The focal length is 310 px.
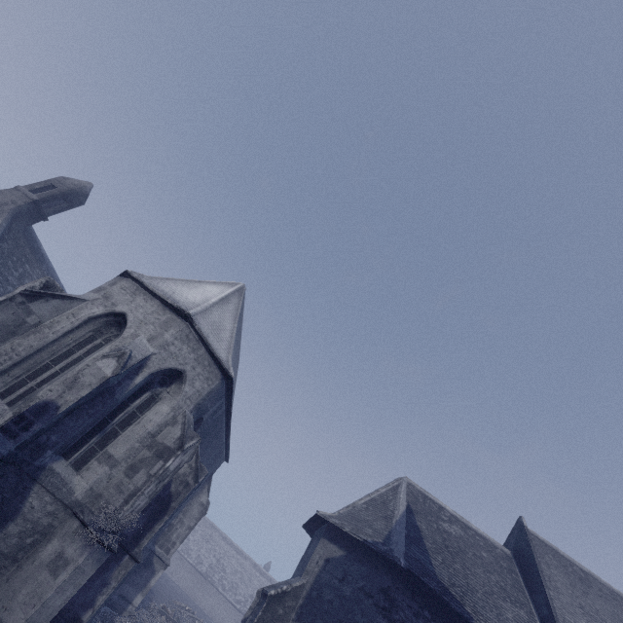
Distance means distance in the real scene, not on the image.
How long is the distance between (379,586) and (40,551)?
10348 millimetres

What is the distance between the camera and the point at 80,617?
862 centimetres

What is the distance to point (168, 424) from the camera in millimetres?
9836

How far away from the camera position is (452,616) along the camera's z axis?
1070cm

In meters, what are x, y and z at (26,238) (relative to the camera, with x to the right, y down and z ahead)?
(-16.57, -4.22, 18.12)

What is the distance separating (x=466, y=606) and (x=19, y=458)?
14304 mm

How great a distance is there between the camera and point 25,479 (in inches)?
284

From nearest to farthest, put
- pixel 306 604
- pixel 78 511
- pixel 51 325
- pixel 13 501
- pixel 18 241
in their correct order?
pixel 13 501, pixel 78 511, pixel 51 325, pixel 306 604, pixel 18 241

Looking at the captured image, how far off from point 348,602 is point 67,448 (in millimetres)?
10559

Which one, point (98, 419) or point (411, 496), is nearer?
point (98, 419)

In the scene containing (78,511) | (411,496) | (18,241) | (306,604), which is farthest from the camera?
(18,241)

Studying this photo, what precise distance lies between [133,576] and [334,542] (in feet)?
32.0

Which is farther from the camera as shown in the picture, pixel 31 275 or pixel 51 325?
pixel 31 275

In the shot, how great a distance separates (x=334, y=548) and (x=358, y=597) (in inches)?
73.8

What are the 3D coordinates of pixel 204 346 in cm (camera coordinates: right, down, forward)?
(-368, 119, 1076)

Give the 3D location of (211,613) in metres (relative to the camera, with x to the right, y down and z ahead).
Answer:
(-14.63, 44.33, 45.69)

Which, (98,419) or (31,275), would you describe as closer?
(98,419)

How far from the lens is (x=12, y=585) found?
6.81 meters

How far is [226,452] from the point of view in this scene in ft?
57.1

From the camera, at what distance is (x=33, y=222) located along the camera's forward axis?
17906 millimetres

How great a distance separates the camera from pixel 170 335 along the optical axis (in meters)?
9.92

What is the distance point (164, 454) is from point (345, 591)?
8417 mm

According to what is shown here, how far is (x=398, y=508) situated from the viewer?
14133mm
